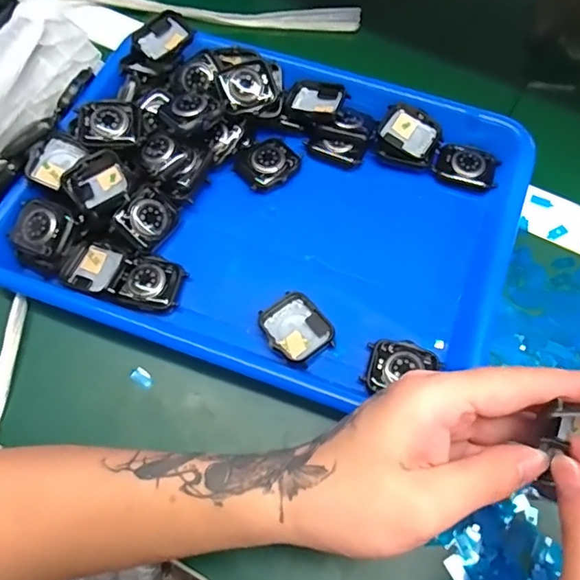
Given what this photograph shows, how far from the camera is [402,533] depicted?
0.659 feet

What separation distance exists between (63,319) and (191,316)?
0.282 ft

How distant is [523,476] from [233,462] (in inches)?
5.04

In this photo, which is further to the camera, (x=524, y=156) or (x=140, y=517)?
(x=524, y=156)

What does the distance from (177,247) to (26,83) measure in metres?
0.160

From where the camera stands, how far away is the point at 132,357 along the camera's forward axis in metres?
0.341

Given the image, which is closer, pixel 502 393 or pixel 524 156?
pixel 502 393

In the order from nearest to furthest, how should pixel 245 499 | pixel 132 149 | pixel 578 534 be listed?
pixel 578 534 → pixel 245 499 → pixel 132 149

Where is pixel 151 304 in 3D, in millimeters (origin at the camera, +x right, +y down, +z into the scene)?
(-91, 10, 347)

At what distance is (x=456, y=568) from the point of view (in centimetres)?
28.2

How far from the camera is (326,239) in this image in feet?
1.235

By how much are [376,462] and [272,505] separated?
51 mm

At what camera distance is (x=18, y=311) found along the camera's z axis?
1.141 feet

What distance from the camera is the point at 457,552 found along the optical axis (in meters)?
0.286

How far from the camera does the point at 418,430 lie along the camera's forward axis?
0.204 meters

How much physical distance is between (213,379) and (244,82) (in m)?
0.215

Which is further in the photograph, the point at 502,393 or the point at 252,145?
the point at 252,145

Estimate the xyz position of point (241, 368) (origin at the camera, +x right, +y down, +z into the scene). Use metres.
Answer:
(-0.030, 0.051, 0.333)

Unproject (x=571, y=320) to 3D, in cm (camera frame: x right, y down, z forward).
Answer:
(19.1, 2.1, 34.1)

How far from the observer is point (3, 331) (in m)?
0.339

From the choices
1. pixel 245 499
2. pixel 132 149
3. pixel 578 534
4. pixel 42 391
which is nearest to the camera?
pixel 578 534

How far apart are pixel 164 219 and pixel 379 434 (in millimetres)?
226

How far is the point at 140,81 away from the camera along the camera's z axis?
393 mm
